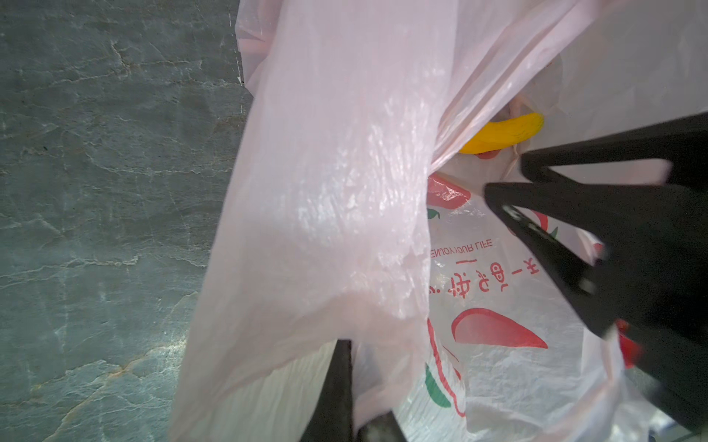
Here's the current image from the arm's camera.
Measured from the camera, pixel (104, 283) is 6 inches away.
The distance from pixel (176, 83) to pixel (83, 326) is 6 inches.
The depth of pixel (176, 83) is 7 inches.
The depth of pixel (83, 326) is 6 inches.
